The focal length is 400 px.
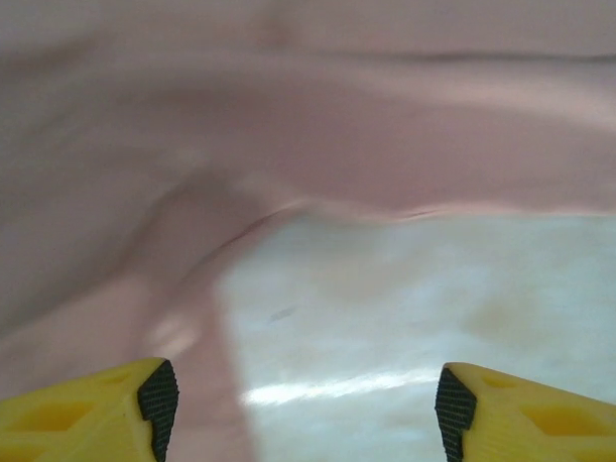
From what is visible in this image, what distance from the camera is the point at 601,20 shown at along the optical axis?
204mm

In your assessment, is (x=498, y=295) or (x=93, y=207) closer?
(x=93, y=207)

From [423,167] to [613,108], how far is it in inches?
4.45

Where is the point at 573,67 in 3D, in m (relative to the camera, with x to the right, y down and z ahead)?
(0.134, -0.083, 0.202)

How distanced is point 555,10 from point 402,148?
0.108 metres

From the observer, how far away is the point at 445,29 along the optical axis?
18.5 centimetres

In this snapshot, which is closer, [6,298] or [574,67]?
[6,298]

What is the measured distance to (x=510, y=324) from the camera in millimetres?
202

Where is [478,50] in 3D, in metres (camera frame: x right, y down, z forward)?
(0.081, -0.086, 0.190)

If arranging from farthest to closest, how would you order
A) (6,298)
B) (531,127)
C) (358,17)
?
(531,127), (358,17), (6,298)

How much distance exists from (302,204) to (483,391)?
0.372 feet

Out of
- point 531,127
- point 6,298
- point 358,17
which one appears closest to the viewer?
point 6,298

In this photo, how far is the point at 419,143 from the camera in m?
0.185

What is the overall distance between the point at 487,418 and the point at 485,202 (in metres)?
0.142

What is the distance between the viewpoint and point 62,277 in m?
0.155

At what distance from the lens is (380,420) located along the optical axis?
18.9 cm

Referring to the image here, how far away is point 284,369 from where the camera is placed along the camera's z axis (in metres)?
0.178

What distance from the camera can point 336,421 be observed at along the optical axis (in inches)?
7.24

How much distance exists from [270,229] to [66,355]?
9.7 cm

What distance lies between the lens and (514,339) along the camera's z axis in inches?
8.00

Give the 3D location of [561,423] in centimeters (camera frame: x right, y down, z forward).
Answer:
(4.6, 3.5, 7.2)
